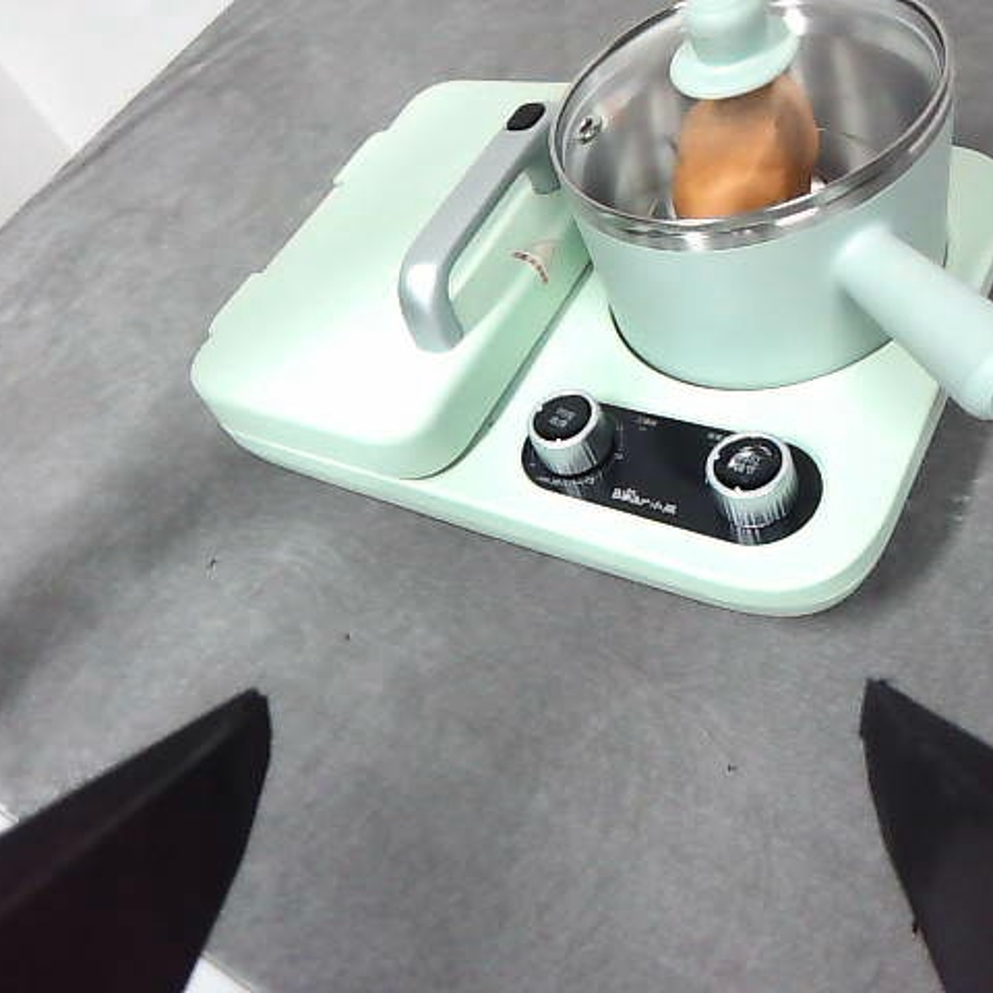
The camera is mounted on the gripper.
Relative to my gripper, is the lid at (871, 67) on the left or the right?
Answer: Right
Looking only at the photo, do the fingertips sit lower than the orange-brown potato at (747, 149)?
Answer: Yes
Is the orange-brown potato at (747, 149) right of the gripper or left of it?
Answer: Right
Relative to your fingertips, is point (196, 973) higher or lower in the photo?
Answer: Lower
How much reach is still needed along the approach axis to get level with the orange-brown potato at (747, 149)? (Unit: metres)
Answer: 0.283 m
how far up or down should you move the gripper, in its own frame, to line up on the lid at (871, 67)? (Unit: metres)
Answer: Up 0.096 m
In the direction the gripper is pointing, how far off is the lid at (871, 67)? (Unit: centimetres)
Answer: 30.8 cm
